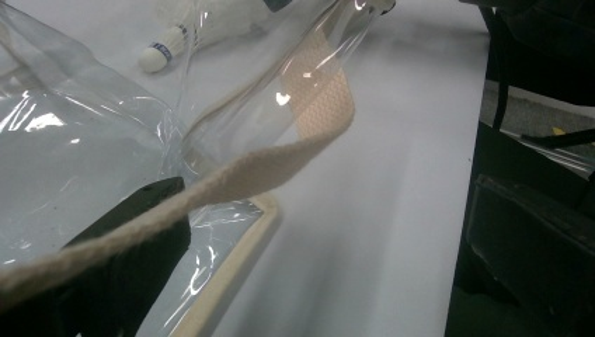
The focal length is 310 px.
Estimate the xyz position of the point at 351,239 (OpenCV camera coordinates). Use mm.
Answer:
(32, 42, 180)

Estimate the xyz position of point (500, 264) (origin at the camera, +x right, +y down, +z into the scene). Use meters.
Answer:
(0.053, 0.025, 0.078)

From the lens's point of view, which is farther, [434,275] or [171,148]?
[171,148]

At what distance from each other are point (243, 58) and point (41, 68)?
6.60 inches

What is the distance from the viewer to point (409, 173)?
0.216 meters

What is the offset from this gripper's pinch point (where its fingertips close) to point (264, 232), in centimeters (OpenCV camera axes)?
(-2.8, 2.8, 5.5)

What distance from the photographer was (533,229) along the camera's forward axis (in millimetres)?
68

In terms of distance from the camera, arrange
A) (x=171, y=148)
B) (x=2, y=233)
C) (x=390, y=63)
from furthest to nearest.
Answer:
1. (x=390, y=63)
2. (x=171, y=148)
3. (x=2, y=233)

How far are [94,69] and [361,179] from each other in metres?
0.239

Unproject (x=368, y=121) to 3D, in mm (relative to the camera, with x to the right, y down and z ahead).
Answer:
(57, -38, 246)

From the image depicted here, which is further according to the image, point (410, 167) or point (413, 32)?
point (413, 32)

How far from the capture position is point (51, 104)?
22.5 cm

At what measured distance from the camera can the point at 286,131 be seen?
0.231 m

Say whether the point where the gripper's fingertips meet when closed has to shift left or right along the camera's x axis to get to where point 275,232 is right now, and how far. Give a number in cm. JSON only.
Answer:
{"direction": "left", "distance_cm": 2.2}

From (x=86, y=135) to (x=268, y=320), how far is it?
17.5 centimetres

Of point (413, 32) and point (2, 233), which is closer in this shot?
point (2, 233)

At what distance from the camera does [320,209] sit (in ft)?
0.624

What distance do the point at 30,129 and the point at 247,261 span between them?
180 mm

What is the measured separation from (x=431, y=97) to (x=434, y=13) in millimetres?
182

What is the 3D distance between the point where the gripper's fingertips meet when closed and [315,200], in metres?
0.082

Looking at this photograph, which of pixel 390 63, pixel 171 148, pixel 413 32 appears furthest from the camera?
pixel 413 32

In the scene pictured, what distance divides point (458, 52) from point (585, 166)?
1.226 metres

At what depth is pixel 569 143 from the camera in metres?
1.129

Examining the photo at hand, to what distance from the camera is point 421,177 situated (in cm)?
21.4

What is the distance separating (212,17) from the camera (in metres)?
0.332

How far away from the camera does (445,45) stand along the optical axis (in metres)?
0.336

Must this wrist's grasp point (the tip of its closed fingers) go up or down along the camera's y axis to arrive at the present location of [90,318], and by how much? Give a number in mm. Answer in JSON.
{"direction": "down", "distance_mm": 20}
